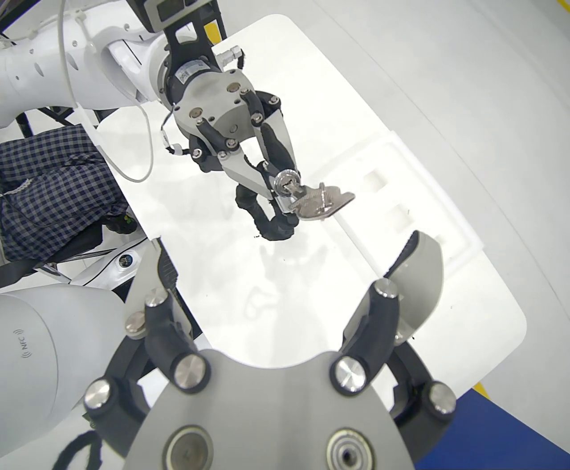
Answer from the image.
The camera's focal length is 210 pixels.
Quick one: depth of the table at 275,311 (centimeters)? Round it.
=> Approximately 45 centimeters.
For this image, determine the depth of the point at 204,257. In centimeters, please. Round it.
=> Approximately 47 centimeters.
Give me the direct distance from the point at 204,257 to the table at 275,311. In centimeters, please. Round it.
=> They're about 19 centimeters apart.
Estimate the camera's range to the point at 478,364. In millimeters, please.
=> Depth: 414 millimeters.
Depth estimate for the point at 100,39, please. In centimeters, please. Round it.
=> 20 centimeters or so.
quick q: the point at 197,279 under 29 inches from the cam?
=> Yes
